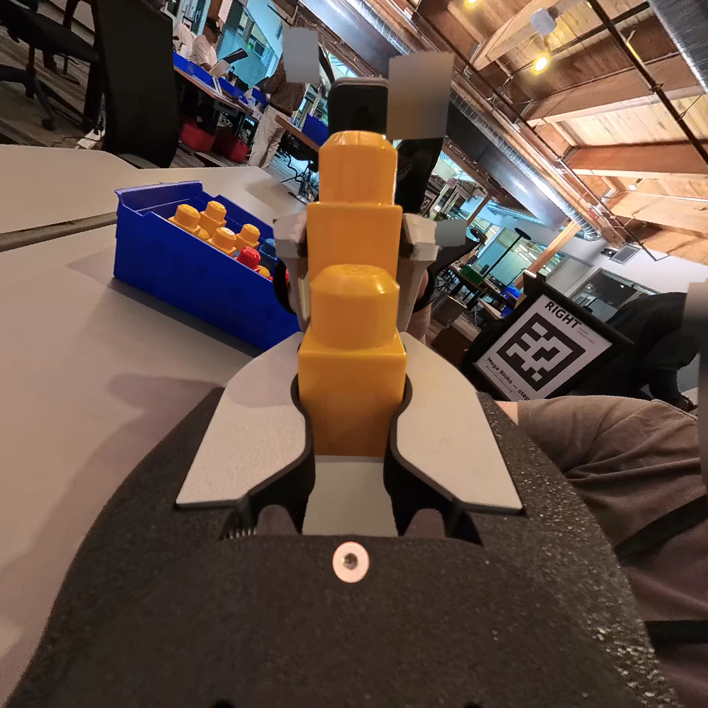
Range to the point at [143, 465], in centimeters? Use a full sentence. Along the camera's viewing axis, the point at [143, 465] is 6.8 centimeters out.
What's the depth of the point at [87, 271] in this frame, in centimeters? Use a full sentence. Looking through the camera, the point at [87, 271] is about 34.0 centimeters away.
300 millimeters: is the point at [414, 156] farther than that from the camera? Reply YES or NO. NO
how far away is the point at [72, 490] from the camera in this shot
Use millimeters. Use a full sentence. The depth of the point at [72, 490] is 193 millimeters.
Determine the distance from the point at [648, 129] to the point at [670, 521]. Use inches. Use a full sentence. The point at [670, 521] lies at a distance from the point at [648, 129] of about 224.7 inches.
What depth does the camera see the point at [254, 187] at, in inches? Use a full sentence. Relative to the camera, the point at [254, 187] sits at a depth of 50.0 inches.
